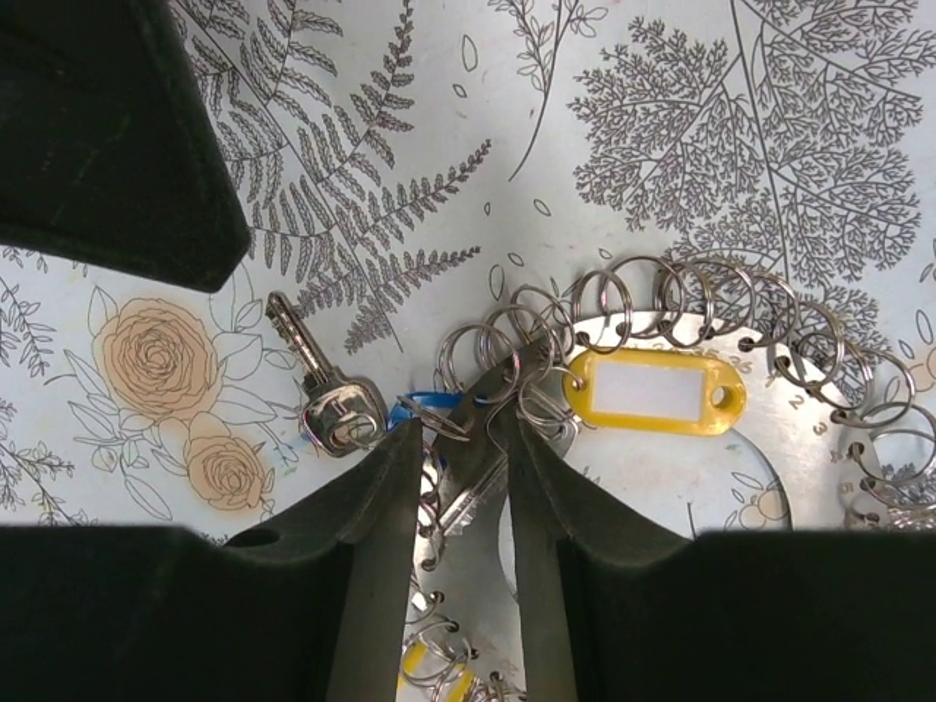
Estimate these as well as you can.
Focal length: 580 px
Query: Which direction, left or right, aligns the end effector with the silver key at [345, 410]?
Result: left
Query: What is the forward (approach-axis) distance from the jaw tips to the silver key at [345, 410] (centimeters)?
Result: 1.9
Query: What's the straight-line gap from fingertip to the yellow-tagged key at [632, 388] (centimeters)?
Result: 4.9
